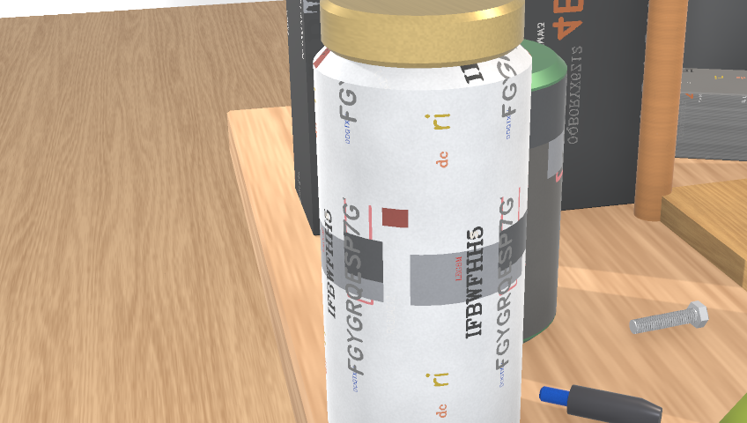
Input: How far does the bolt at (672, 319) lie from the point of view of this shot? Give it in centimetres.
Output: About 46.5cm.
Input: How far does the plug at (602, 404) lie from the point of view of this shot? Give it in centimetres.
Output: About 40.4cm.
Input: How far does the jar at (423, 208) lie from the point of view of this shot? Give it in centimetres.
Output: About 34.1cm.
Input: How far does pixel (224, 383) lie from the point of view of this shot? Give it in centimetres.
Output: About 209.0cm.
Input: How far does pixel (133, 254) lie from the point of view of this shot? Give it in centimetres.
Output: About 260.7cm.
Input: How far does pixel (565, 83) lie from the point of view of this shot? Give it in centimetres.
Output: About 43.4cm.
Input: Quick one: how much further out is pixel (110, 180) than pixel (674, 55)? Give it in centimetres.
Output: About 249.4cm.
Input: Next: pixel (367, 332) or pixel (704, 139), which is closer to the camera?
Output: Pixel (367, 332).
